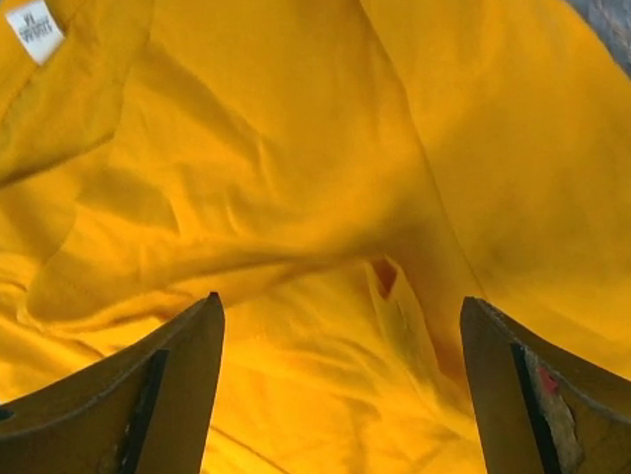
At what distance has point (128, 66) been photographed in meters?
0.180

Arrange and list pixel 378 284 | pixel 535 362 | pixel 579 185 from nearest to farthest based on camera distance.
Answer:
pixel 535 362
pixel 579 185
pixel 378 284

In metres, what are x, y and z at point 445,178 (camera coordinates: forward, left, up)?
(0.150, -0.036, 0.016)

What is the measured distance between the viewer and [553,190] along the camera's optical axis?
145mm

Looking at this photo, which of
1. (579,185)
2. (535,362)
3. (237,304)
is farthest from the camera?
(237,304)

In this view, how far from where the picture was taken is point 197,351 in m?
0.126

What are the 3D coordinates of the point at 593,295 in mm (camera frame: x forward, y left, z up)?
(146, -77, -16)

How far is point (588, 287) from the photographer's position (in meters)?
0.146

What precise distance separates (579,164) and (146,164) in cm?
13.3

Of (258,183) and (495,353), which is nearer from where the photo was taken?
(495,353)

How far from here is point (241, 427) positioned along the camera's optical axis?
201 millimetres

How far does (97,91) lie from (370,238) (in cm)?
10.4

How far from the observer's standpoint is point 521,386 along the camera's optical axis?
0.321 feet

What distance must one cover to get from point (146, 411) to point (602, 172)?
12.4 cm

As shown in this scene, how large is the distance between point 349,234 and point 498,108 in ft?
0.186

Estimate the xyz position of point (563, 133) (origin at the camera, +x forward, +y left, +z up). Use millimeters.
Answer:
(140, -66, 27)

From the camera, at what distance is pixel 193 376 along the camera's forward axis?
4.81 inches

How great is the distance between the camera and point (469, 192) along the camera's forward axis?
0.491 feet

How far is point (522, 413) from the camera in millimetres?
97

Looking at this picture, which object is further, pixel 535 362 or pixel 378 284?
pixel 378 284

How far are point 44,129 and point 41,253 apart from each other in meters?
0.045

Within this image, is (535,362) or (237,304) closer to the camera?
(535,362)

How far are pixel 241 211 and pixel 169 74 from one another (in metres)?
0.048
